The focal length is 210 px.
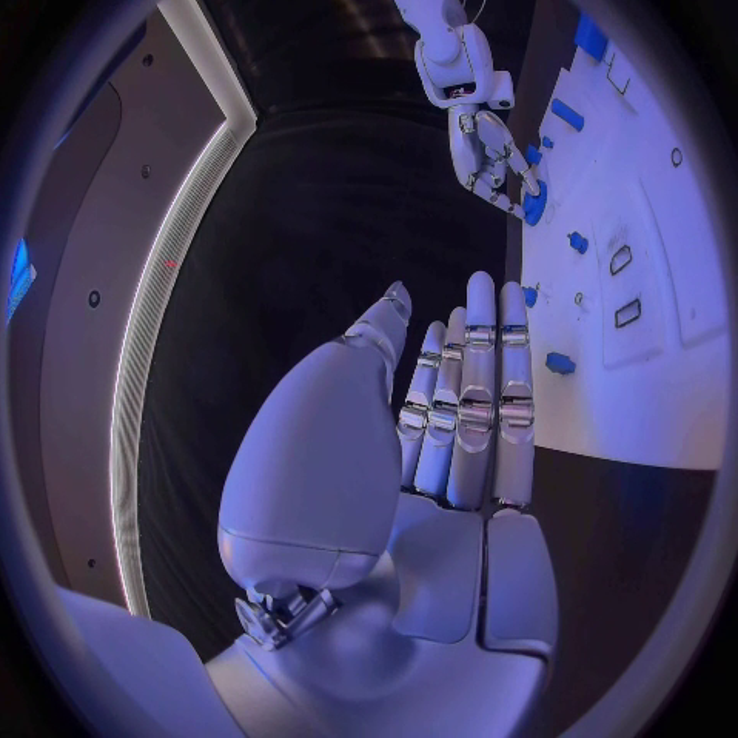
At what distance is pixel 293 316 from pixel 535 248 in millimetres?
627

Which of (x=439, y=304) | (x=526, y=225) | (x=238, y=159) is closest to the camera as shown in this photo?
(x=526, y=225)

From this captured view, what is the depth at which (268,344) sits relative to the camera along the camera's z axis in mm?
639

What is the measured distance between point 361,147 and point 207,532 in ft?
4.642

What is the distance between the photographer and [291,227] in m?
0.684

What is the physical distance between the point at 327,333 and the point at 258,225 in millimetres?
555

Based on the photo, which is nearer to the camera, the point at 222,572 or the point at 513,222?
the point at 513,222

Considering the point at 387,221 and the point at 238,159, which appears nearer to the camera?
the point at 387,221

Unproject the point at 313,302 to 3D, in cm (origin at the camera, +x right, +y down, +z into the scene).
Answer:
(-17.0, -16.2, 61.7)

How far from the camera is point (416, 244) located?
1.859 feet

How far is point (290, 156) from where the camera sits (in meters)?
0.777

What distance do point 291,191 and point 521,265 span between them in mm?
856

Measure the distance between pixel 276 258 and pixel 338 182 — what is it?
1.064 ft

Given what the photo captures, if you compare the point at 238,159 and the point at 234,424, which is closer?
the point at 234,424

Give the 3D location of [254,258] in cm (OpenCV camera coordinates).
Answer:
(-44.9, -34.9, 71.1)

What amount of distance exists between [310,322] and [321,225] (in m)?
0.288

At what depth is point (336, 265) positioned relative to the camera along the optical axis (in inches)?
24.21

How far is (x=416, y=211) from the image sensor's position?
57.9 cm

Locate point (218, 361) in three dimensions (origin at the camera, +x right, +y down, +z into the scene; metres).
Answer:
(-0.586, -0.024, 0.691)

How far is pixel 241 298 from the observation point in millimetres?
699

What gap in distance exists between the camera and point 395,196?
60.3 centimetres

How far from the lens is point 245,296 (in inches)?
27.31

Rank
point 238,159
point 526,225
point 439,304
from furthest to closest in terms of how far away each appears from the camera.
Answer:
1. point 238,159
2. point 439,304
3. point 526,225
